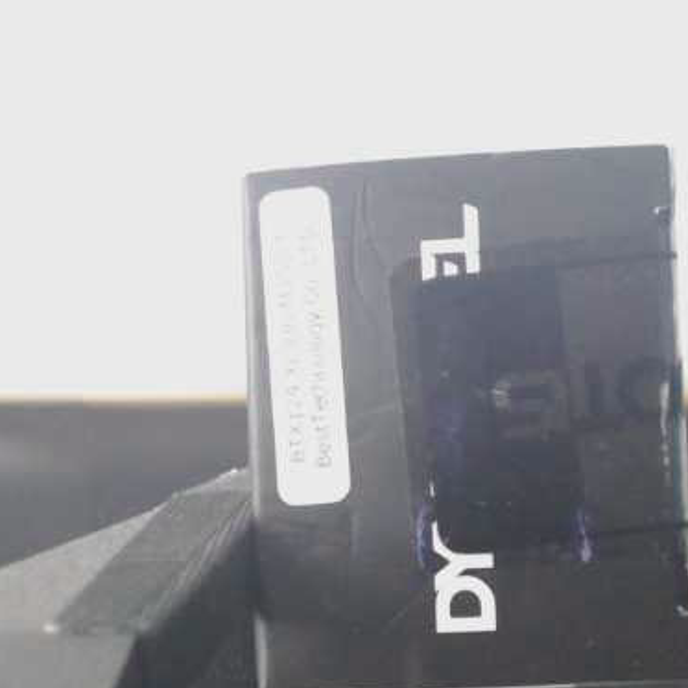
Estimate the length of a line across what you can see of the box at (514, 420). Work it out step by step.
Physical size: about 4.4 cm
Edge pixels: (252, 433), (681, 412)
Size in pixels = sqrt((681 - 252)^2 + (433 - 412)^2) = 430 px
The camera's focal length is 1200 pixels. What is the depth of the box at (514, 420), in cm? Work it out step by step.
Depth = focal length * physical size / size in pixels = 1200 * 4.4 / 430 = 12.3 cm
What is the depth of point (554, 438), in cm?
12.0
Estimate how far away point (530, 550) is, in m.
0.120
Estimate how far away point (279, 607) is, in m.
0.123
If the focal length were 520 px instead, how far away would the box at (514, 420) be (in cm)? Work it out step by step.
Depth = focal length * physical size / size in pixels = 520 * 4.4 / 430 = 5.3 cm
